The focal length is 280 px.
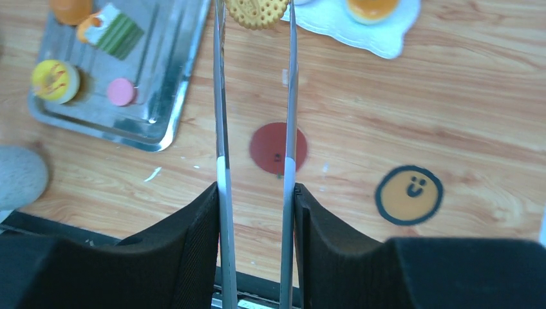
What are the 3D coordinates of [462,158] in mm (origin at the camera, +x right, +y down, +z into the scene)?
(263, 7, 376)

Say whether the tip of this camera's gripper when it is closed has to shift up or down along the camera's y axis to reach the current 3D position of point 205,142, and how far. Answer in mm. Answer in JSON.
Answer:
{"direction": "up", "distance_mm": 35}

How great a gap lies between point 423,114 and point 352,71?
115mm

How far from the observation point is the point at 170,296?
66mm

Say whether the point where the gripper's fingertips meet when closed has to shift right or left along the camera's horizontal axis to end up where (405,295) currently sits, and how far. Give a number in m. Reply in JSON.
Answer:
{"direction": "right", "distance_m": 0.021}

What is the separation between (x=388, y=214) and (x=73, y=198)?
487 millimetres

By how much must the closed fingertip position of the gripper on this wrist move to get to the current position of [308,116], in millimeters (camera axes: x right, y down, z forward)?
(60, -72, 253)

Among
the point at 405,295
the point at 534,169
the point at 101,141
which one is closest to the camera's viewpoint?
the point at 405,295

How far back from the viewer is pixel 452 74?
380 millimetres

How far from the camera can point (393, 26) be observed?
0.375m

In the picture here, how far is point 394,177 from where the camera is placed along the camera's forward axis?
0.385 m

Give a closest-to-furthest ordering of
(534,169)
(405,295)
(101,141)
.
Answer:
(405,295)
(534,169)
(101,141)

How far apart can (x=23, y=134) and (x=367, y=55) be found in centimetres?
56.5

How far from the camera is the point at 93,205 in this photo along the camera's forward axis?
438 millimetres

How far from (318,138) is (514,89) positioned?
27.1 centimetres

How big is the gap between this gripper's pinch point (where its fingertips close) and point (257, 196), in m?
0.263

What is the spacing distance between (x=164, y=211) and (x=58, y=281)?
0.419m

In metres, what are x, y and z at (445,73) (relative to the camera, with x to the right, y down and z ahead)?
(0.243, -0.111, 0.381)

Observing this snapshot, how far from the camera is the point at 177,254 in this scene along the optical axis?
0.068 m

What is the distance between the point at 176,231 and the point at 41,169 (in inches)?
18.42

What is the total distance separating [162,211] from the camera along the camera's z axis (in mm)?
424

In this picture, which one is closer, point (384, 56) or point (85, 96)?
point (384, 56)

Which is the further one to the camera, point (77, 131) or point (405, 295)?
point (77, 131)

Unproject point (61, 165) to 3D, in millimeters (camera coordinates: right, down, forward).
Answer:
(-341, 20, 447)

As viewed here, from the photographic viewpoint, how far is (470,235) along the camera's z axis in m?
0.372

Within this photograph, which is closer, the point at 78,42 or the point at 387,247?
the point at 387,247

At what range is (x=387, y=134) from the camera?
38.8 cm
